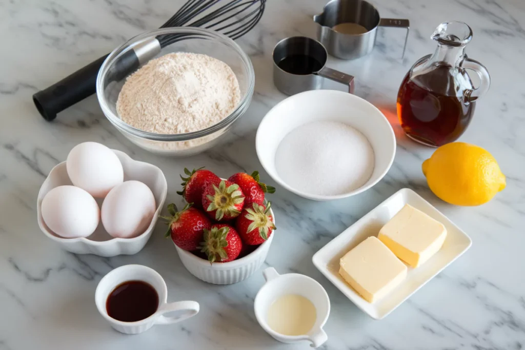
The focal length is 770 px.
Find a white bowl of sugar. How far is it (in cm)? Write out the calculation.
Position in the image: (325, 144)
Endpoints: (256, 141), (395, 148)
Apparent size = sqrt((395 - 256)^2 + (148 - 141)^2) = 139 px
Physical size: about 13.6 cm
Depth = focal length * physical size / apparent size = 770 * 13.6 / 139 = 75.3 cm
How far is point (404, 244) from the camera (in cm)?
69.3
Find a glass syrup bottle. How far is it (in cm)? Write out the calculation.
Position in the image: (441, 88)
Endpoints: (423, 143), (463, 22)
Apparent size = sqrt((463 - 423)^2 + (143 - 22)^2) = 127 px
Physical size: about 12.4 cm
Depth = focal length * physical size / apparent size = 770 * 12.4 / 127 = 75.2 cm
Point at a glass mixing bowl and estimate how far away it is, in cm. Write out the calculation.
Position in the image: (152, 52)
Endpoints: (96, 94), (254, 74)
Apparent size = sqrt((254 - 96)^2 + (94 - 74)^2) = 159 px
Physical size: about 16.7 cm
Depth = focal length * physical size / apparent size = 770 * 16.7 / 159 = 80.9 cm
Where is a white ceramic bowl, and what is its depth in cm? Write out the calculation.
Position in the image: (331, 112)
Endpoints: (258, 128), (395, 136)
Apparent size = sqrt((395 - 258)^2 + (136 - 128)^2) = 137 px
Physical size: about 13.7 cm
Depth = focal length * physical size / apparent size = 770 * 13.7 / 137 = 77.0 cm
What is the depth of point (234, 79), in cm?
81.4
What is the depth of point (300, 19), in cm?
91.3
